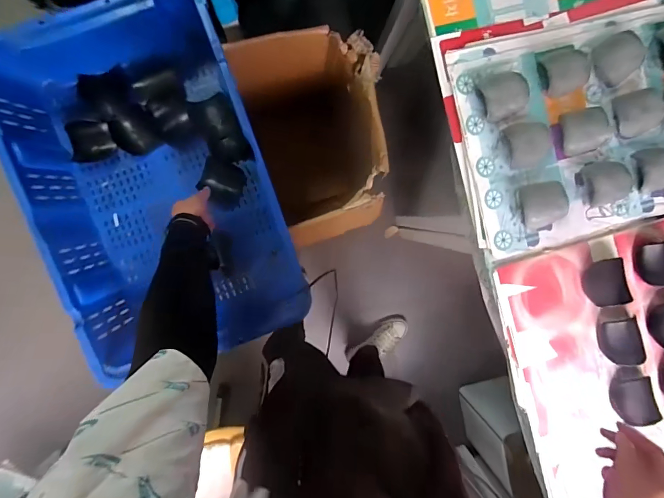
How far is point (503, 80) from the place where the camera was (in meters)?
0.710

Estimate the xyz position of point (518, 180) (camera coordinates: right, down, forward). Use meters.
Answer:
(0.368, -0.135, 0.733)

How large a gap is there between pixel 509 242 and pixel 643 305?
316 millimetres

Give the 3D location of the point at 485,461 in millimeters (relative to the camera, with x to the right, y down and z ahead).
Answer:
(616, 852, 1552)

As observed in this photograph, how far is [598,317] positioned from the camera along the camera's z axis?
2.540ft

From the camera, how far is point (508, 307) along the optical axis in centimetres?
75.4

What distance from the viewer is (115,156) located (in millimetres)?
827

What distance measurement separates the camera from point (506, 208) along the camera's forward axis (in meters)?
0.738

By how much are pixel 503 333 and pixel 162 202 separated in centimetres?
79.4

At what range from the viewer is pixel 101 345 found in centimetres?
75.4

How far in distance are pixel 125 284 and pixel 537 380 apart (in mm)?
898

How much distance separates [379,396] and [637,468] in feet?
1.200

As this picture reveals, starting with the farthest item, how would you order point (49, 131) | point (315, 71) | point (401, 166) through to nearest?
point (401, 166), point (315, 71), point (49, 131)

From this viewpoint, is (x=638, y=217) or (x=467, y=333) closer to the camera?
(x=638, y=217)

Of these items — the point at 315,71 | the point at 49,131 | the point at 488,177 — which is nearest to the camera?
the point at 488,177

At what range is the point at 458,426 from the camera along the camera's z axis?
5.300 feet

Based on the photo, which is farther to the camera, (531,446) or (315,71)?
(315,71)

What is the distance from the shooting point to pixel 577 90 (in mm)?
741

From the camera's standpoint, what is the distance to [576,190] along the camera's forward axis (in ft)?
2.426

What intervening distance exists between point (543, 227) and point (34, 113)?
41.71 inches

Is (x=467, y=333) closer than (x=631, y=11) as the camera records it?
No

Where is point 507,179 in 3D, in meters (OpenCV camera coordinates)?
(0.346, -0.137, 0.731)

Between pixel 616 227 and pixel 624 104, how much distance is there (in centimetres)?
25.1
